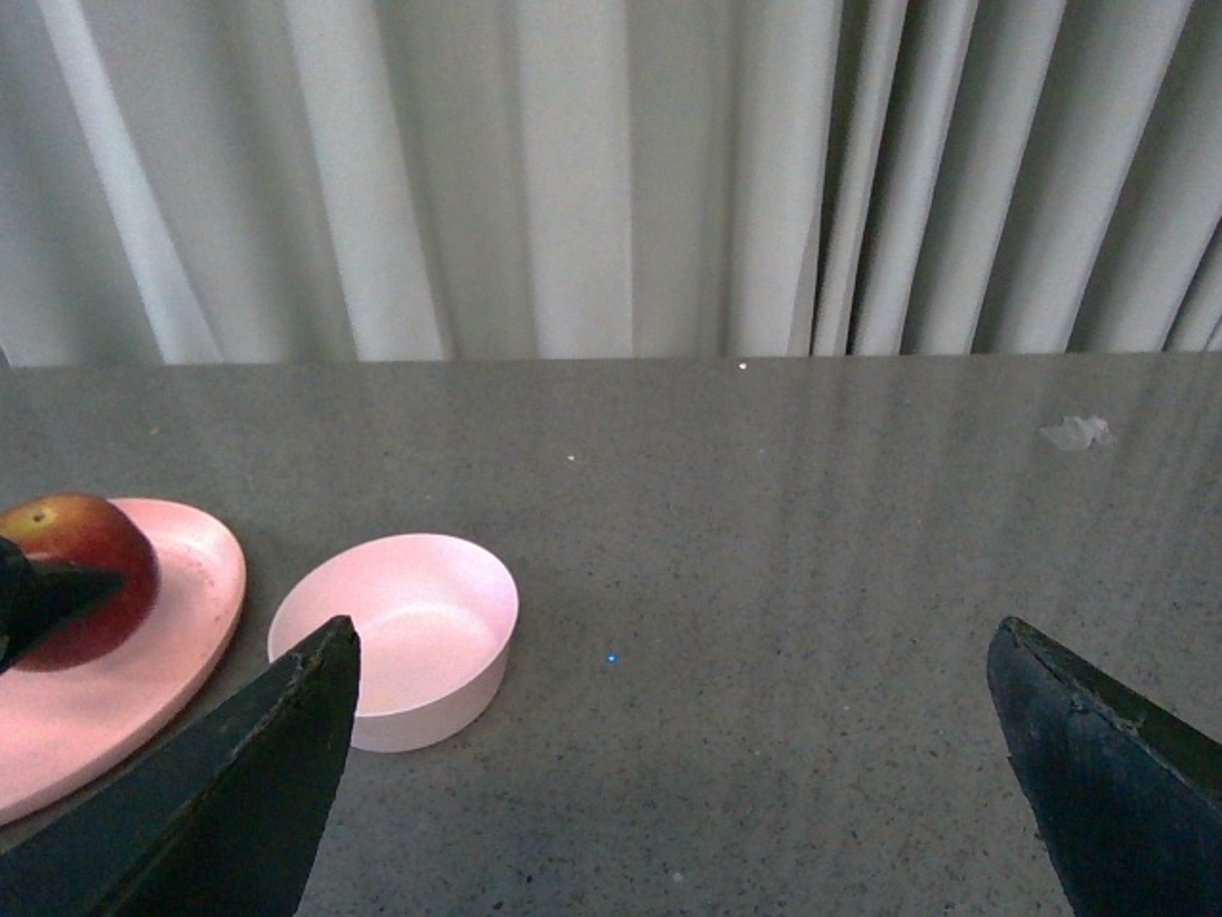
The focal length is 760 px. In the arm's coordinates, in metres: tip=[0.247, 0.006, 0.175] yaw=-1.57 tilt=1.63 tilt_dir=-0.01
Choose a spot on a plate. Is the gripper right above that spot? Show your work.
Plate: at (73, 721)
Where the gripper would land: below the picture
Gap right in the picture ≈ -0.278 m
Gap up in the picture ≈ 0.195 m
Picture right, in the arm's axes = (cos(yaw), sin(yaw)) = (cos(-1.57), sin(-1.57)) = (0.001, -1.000)
Picture up, in the arm's axes = (-sin(yaw), cos(yaw)) = (1.000, 0.001)
Move = gap right × picture right + gap up × picture up = -0.278 × (0.001, -1.000) + 0.195 × (1.000, 0.001) = (0.195, 0.278) m
Goal = tip + move = (0.247, 0.006) + (0.195, 0.278) = (0.442, 0.284) m
Distance to move = √(0.195² + 0.278²) = 0.340 m
Lined up (within 0.02 m)? 0.340 ≥ 0.02, so no
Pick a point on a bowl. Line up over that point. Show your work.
Bowl: at (430, 600)
Where the gripper would land: below the picture
Gap right in the picture ≈ -0.117 m
Gap up in the picture ≈ 0.274 m
Picture right, in the arm's axes = (cos(yaw), sin(yaw)) = (cos(-1.57), sin(-1.57)) = (0.001, -1.000)
Picture up, in the arm's axes = (-sin(yaw), cos(yaw)) = (1.000, 0.001)
Move = gap right × picture right + gap up × picture up = -0.117 × (0.001, -1.000) + 0.274 × (1.000, 0.001) = (0.274, 0.117) m
Goal = tip + move = (0.247, 0.006) + (0.274, 0.117) = (0.521, 0.123) m
Distance to move = √(0.274² + 0.117²) = 0.298 m
Lined up already (within 0.02 m)? 0.298 ≥ 0.02, so no
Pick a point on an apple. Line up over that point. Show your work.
Apple: at (83, 530)
Where the gripper would land: below the picture
Gap right in the picture ≈ -0.271 m
Gap up in the picture ≈ 0.237 m
Picture right, in the arm's axes = (cos(yaw), sin(yaw)) = (cos(-1.57), sin(-1.57)) = (0.001, -1.000)
Picture up, in the arm's axes = (-sin(yaw), cos(yaw)) = (1.000, 0.001)
Move = gap right × picture right + gap up × picture up = -0.271 × (0.001, -1.000) + 0.237 × (1.000, 0.001) = (0.237, 0.271) m
Goal = tip + move = (0.247, 0.006) + (0.237, 0.271) = (0.484, 0.277) m
Distance to move = √(0.237² + 0.271²) = 0.360 m
Lined up already (within 0.02 m)? 0.360 ≥ 0.02, so no
